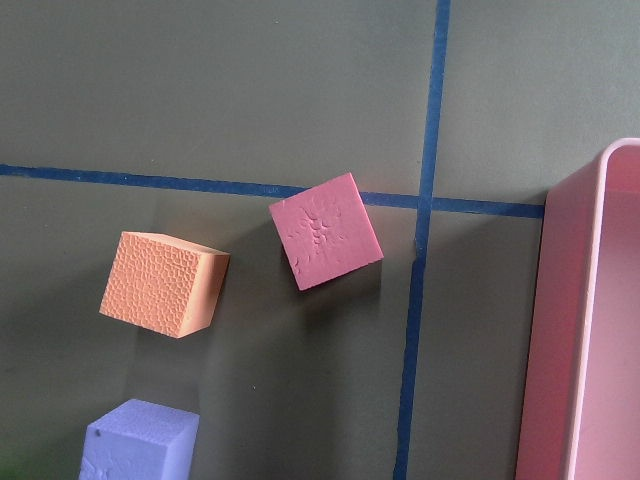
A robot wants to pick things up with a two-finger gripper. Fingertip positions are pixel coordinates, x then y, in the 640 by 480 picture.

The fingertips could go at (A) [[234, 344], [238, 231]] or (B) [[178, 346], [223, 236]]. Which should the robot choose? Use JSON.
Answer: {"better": "B", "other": "slips"}

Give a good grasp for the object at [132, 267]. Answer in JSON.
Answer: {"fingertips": [[167, 223], [173, 340]]}

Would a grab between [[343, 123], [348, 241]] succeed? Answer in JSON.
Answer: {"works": false, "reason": "finger_hits_object"}

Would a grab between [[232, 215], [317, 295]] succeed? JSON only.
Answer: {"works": false, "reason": "slips"}

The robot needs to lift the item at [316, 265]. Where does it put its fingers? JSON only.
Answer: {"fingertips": [[278, 254], [382, 212]]}

